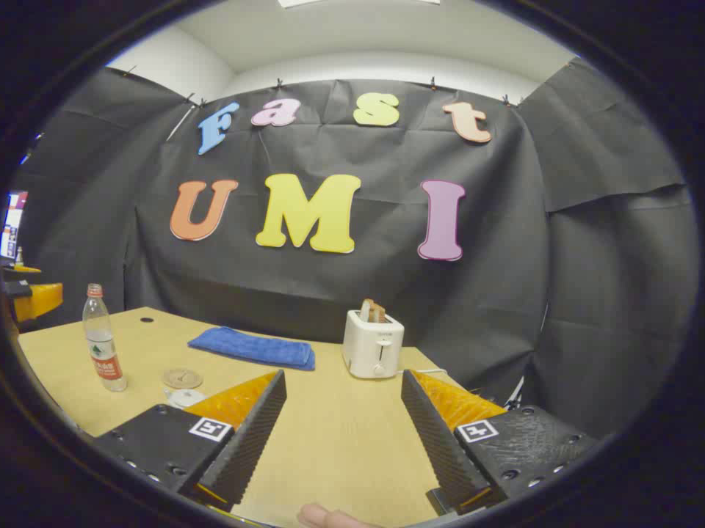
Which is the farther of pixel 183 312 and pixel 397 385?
pixel 183 312

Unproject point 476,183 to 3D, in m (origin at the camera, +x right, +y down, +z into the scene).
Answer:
(0.439, -0.324, 0.714)

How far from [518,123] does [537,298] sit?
0.900 metres

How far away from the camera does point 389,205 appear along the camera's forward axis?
0.780 m

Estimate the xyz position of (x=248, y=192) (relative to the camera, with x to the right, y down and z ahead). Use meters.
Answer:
(-0.404, -0.320, 0.825)

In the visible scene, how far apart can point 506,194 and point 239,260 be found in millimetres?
1011

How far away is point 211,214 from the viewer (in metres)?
0.815

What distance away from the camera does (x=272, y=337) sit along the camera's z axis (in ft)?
2.519

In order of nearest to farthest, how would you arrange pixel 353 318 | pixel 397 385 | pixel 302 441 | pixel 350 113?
pixel 302 441 < pixel 397 385 < pixel 353 318 < pixel 350 113

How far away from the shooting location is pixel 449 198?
2.381 ft

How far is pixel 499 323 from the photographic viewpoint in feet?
2.223

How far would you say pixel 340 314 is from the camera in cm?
78.7

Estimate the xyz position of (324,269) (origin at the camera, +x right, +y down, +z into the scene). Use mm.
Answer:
(-94, 21, 785)

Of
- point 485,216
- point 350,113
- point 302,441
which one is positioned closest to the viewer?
point 302,441

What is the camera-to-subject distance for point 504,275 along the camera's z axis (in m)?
0.683

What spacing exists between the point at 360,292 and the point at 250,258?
411mm

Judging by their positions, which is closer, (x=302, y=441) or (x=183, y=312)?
(x=302, y=441)

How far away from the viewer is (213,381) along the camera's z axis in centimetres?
39.7

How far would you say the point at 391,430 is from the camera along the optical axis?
0.317m

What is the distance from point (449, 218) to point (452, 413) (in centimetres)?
73.6

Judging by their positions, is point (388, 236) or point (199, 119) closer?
point (388, 236)

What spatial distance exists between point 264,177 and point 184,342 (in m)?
0.731

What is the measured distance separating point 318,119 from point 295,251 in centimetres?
68.1
